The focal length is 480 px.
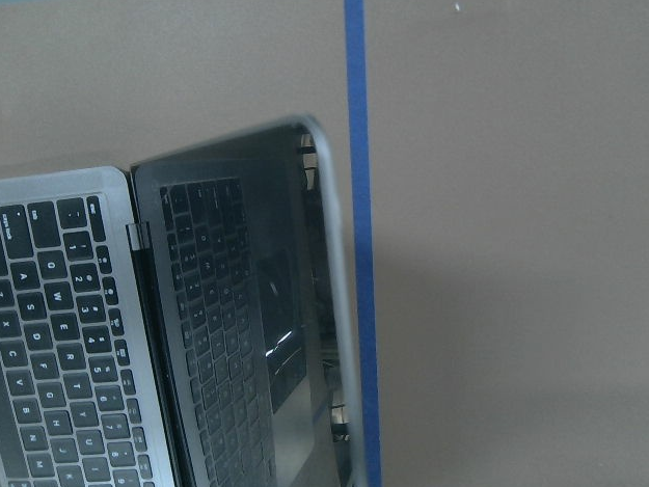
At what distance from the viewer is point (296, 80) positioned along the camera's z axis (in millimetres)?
265

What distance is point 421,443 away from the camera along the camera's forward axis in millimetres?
294

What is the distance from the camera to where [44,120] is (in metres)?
0.286

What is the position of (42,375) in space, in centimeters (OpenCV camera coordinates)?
(-17.5, 8.2, 29.8)

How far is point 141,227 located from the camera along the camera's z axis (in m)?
0.282

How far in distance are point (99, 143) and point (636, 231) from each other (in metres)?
0.307

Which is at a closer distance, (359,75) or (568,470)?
(359,75)

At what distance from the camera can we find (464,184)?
0.870ft

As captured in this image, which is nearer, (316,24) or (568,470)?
(316,24)

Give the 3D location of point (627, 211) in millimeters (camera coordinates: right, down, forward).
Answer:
(163, -17, 258)

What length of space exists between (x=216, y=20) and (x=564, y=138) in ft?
0.651

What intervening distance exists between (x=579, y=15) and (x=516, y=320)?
16.4cm

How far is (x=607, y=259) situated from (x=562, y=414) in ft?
0.312

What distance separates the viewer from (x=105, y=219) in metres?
0.278

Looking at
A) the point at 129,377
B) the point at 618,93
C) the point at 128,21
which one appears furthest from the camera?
the point at 129,377

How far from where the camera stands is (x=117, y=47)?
10.78 inches

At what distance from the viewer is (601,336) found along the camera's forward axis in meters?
0.271

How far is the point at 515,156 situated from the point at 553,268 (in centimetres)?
6.6

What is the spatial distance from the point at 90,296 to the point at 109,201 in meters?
0.058

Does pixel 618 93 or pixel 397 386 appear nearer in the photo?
pixel 618 93

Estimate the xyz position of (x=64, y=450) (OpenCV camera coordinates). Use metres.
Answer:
(-0.166, 0.132, 0.306)

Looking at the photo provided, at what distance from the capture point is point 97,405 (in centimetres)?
30.0

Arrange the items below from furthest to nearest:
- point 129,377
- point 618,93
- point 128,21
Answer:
point 129,377, point 128,21, point 618,93
